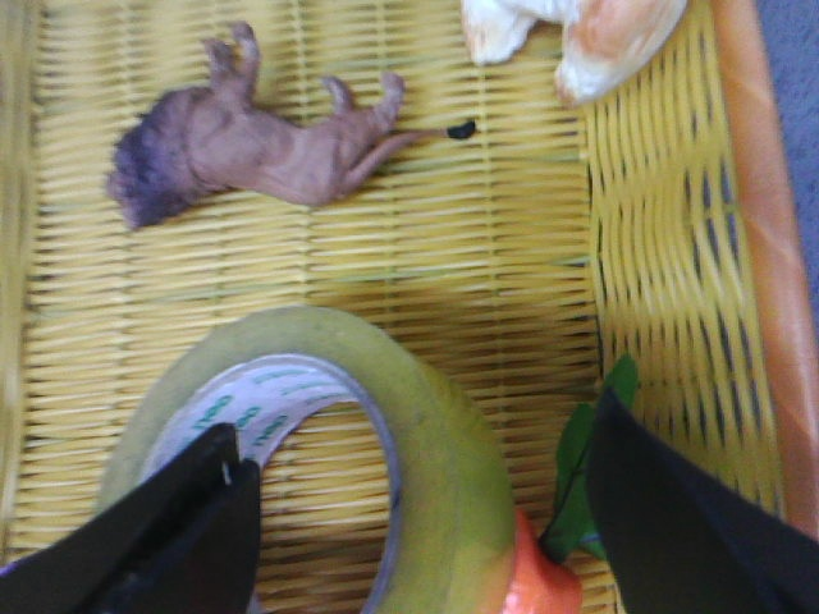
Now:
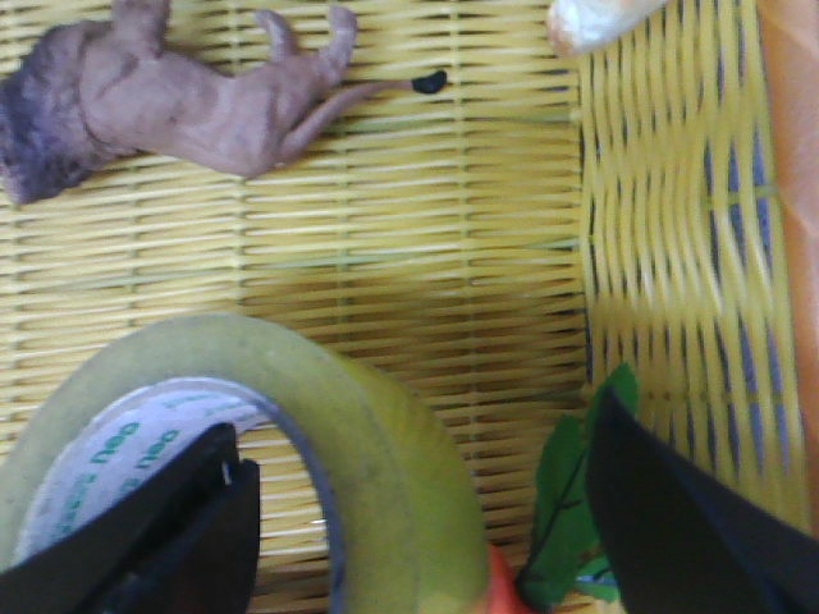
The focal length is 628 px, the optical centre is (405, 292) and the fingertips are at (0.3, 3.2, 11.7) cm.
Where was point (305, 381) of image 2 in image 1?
[368, 353]
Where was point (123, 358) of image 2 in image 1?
[223, 342]
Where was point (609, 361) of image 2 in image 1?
[617, 357]
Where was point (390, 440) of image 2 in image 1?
[435, 395]
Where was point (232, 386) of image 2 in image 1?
[310, 360]
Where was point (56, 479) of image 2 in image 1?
[168, 438]
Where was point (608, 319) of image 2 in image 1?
[616, 323]
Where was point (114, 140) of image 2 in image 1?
[211, 178]
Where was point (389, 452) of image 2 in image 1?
[434, 403]
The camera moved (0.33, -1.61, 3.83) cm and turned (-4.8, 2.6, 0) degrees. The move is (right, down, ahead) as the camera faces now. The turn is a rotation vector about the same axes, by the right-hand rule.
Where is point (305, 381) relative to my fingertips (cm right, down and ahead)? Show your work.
Same point in image 1: (368, 353)
Lens distortion: small
Corrected for the turn = (368, 353) rotated by (4.8, -2.6, 0) degrees = (340, 300)
Parallax in y = 300 − 381 = -81 px
Pixels from centre = 300 − 292 = 8 px
Depth = (focal length × move down − pixels from centre × move ahead) / parallax = (628 × (-1.61) − 8 × 3.83) / (-81) = (-1011.08 − 30.64) / (-81) = -1041.72 / (-81) = 12.9 cm
Right of the camera = (x − centre x) × depth / focal length = (305 − 405) × 12.9 / 628 = -2.1 cm
Down from the camera = (y − centre y) × depth / focal length = (381 − 292) × 12.9 / 628 = 1.8 cm
Offset = (right, down, depth) − fingertips = (-2.1, 1.8, 12.9) − (0.3, 3.2, 11.7) = (-2.4, -1.4, 1.2) cm
Between the fingers? no
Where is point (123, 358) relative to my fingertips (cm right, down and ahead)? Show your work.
Same point in image 1: (223, 342)
Lens distortion: small
Corrected for the turn = (223, 342) rotated by (4.8, -2.6, 0) degrees = (192, 290)
Parallax in x = 192 − 123 = 69 px
Pixels from centre = 192 − 405 = -213 px
Depth = (focal length × move right − pixels from centre × move ahead) / parallax = (628 × 0.33 − (-213) × 3.83) / 69 = (207.24 − (-815.79)) / 69 = 1023.03 / 69 = 14.8 cm
Right of the camera = (x − centre x) × depth / focal length = (123 − 405) × 14.8 / 628 = -6.6 cm
Down from the camera = (y − centre y) × depth / focal length = (358 − 292) × 14.8 / 628 = 1.6 cm
Offset = (right, down, depth) − fingertips = (-6.6, 1.6, 14.8) − (0.3, 3.2, 11.7) = (-6.9, -1.6, 3.1) cm
Between the fingers? no
